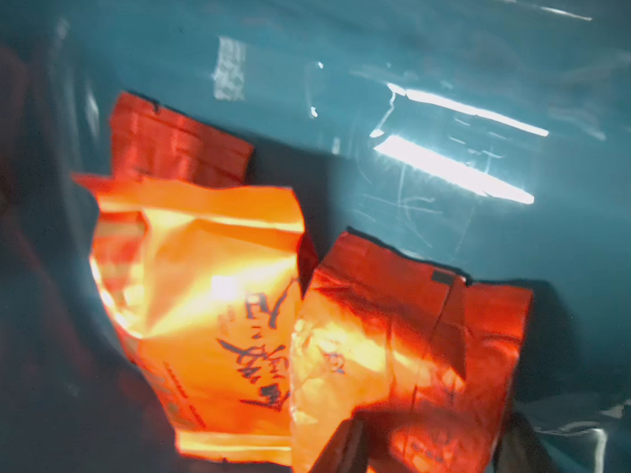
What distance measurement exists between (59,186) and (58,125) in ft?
0.07

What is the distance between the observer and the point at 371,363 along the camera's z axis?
84 millimetres

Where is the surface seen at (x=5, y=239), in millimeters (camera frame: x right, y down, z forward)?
(-101, 0, 152)

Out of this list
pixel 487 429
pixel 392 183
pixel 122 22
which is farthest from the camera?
pixel 122 22

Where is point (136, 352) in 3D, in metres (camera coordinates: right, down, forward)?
(-0.044, 0.027, 0.109)

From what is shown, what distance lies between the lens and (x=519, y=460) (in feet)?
0.22

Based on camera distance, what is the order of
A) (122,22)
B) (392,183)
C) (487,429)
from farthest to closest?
1. (122,22)
2. (392,183)
3. (487,429)

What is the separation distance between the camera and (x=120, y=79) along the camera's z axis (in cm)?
13.1

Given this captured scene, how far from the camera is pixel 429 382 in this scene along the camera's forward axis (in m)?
0.08

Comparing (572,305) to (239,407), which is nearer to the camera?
(572,305)

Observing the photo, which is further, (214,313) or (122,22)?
(122,22)

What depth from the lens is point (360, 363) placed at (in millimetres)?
85

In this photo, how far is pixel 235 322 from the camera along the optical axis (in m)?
0.10

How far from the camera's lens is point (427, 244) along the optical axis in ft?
0.32

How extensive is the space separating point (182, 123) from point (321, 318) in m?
0.07

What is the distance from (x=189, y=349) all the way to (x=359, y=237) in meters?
0.05

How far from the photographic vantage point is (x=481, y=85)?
7.8 cm

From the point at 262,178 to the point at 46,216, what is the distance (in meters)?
0.09

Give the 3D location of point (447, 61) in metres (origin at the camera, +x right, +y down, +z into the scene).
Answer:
(0.031, -0.038, 0.080)

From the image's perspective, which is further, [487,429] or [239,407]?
[239,407]

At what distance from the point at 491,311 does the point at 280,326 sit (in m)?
0.05

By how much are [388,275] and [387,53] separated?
5.2 cm

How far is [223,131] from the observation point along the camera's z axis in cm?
11.7
